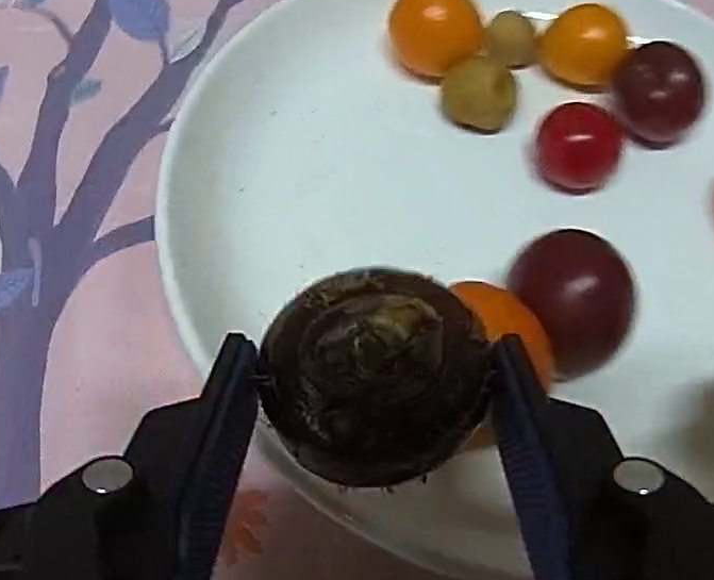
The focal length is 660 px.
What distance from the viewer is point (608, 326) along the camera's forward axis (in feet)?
0.554

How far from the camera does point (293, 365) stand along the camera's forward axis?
0.115m

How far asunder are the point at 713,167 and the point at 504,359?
0.588 feet

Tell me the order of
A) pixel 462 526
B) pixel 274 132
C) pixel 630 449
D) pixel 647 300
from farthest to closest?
pixel 274 132 → pixel 647 300 → pixel 630 449 → pixel 462 526

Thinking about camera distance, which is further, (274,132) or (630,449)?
(274,132)

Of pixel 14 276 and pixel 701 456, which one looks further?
pixel 14 276

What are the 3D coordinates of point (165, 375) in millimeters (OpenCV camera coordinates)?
(-58, 27, 192)

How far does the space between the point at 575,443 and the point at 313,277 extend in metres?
0.129

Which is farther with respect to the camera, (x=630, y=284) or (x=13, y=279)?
(x=13, y=279)

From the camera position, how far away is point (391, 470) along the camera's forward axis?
0.112 m

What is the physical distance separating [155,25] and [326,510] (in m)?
0.234

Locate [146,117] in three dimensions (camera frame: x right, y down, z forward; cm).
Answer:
(-8.5, -6.7, 24.7)

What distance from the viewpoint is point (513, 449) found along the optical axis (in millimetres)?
104

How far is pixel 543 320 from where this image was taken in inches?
6.60

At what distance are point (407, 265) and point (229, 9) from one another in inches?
6.25

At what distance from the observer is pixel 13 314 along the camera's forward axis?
0.665 ft

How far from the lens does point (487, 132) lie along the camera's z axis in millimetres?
242

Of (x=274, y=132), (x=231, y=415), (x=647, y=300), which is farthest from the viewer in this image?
(x=274, y=132)

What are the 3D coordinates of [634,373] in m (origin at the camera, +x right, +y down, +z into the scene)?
(0.087, 0.028, 0.193)

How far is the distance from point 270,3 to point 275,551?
234mm

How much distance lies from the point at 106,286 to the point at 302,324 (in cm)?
11.5

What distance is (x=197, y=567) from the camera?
79 millimetres

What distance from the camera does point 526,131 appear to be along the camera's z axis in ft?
0.797
